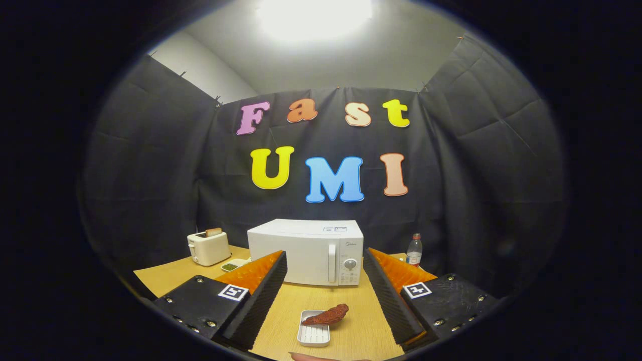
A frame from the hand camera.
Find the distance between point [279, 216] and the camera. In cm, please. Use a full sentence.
Point [279, 216] sits 94 centimetres from the camera.
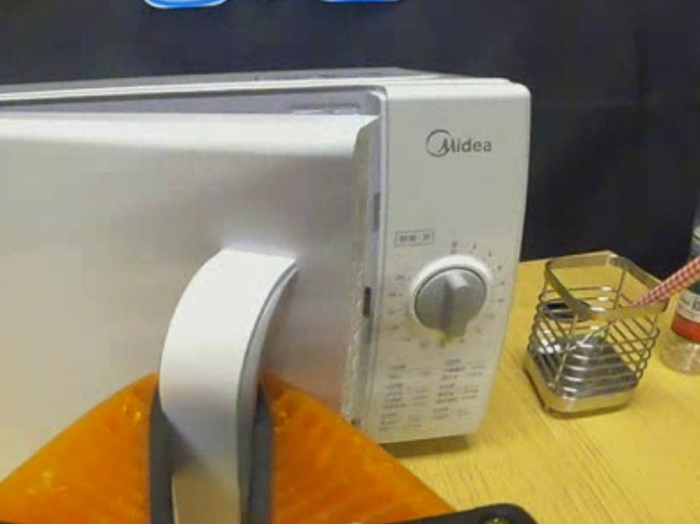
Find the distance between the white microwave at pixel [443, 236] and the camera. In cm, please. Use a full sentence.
The white microwave at pixel [443, 236] sits 27 centimetres from the camera.
